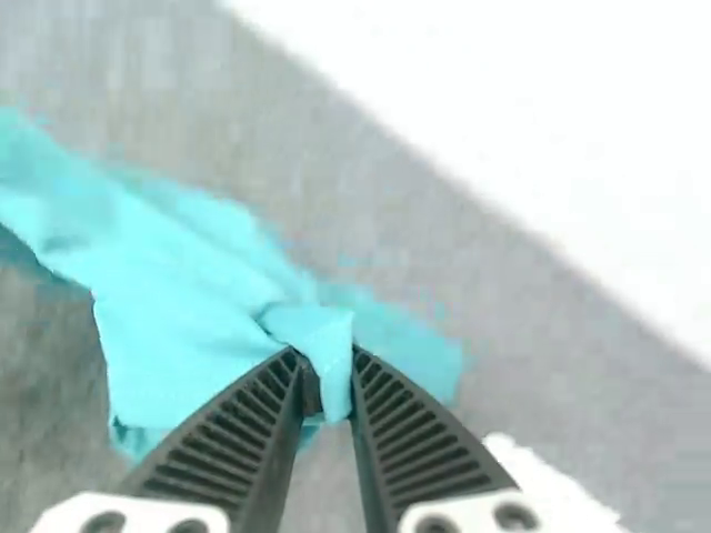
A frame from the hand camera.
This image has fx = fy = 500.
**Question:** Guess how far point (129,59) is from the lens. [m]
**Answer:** Depth: 0.421 m.

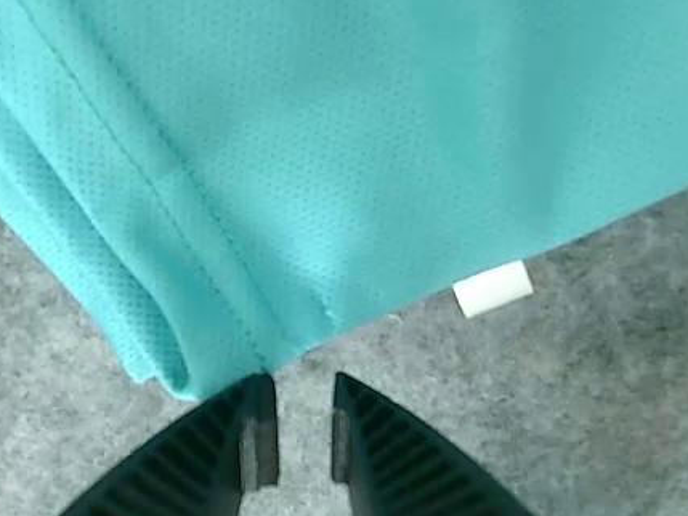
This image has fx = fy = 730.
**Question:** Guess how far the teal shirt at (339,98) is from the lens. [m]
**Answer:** Depth: 0.123 m.

